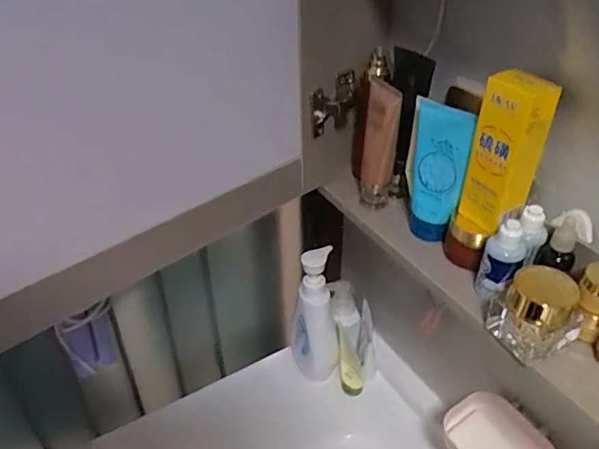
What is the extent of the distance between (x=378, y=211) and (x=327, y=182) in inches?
4.83

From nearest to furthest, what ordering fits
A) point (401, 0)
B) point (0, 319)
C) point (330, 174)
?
point (0, 319), point (401, 0), point (330, 174)

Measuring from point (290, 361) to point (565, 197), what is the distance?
583 mm

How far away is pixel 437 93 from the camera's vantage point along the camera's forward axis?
63.6 cm

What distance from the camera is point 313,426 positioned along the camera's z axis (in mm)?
899

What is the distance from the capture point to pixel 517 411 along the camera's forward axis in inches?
28.32

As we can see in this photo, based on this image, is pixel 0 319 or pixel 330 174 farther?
pixel 330 174

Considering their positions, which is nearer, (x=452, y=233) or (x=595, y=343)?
(x=595, y=343)

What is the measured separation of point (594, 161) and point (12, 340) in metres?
0.580

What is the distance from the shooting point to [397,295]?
2.829 ft

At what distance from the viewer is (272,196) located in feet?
2.250

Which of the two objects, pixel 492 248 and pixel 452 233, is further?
pixel 452 233

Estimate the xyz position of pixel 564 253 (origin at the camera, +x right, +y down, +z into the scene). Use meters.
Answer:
(0.258, 0.028, 0.535)

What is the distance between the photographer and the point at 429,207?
25.06 inches

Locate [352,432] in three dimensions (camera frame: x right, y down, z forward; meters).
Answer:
(0.086, 0.337, 0.892)

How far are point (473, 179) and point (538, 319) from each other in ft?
0.519

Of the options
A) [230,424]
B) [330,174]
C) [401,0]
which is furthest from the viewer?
[230,424]

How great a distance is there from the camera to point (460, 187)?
60.8cm

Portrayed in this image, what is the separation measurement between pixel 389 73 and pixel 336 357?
20.01 inches

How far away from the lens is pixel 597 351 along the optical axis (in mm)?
505

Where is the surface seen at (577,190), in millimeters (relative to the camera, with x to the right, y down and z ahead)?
(277, -34, 549)

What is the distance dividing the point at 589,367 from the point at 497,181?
194mm

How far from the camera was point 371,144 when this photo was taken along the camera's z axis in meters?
0.687
